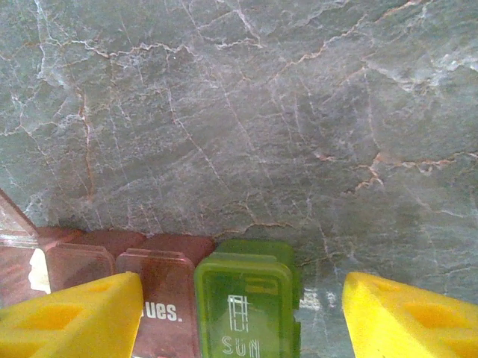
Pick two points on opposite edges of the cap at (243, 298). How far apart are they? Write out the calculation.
Physical size ≈ 3.2 cm
Opposite edges: (197, 298), (299, 298)
Size in the image = 299 - 197 = 102 px
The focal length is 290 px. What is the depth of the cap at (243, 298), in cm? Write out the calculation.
Depth = focal length · physical size / size in the image = 290 · 3.2 / 102 = 9.1 cm
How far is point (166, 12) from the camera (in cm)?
10.0
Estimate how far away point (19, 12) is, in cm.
11.4
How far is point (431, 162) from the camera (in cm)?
8.7
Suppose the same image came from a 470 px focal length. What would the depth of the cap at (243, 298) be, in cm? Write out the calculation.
Depth = focal length · physical size / size in the image = 470 · 3.2 / 102 = 14.7 cm
